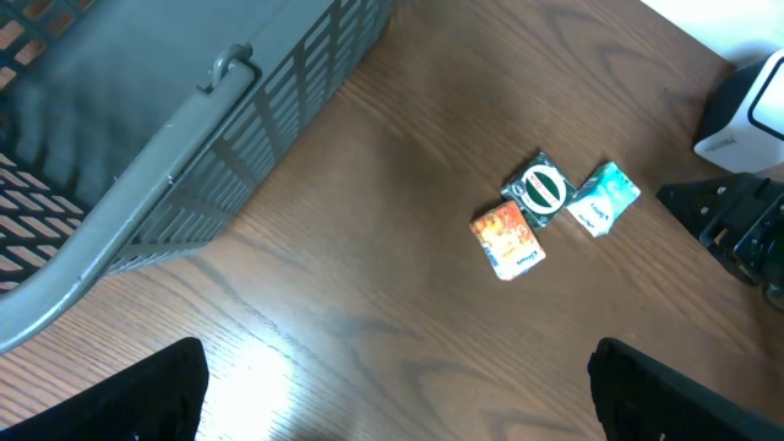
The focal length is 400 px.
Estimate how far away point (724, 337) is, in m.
0.490
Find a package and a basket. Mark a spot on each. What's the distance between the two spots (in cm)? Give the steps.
Package: pixel (502, 230), depth ≈ 42.9 cm
Basket: pixel (113, 112), depth ≈ 41.0 cm
Offset across the image ≈ 42.8 cm
Depth offset = 42.9 - 41.0 = 1.9 cm
Total distance = sqrt(offset across the image^2 + depth offset^2) = sqrt(42.8^2 + 1.9^2) = 42.8 cm
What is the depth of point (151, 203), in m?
0.173
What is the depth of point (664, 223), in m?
0.496
